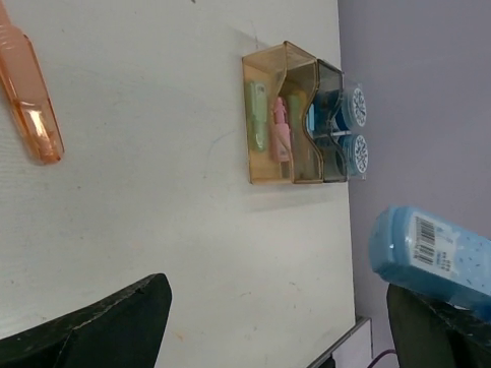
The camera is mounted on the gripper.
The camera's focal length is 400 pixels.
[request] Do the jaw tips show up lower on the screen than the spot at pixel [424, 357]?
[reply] No.
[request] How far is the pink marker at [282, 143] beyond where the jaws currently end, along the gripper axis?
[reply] 347mm.
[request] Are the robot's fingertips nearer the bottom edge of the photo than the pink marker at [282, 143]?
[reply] Yes.
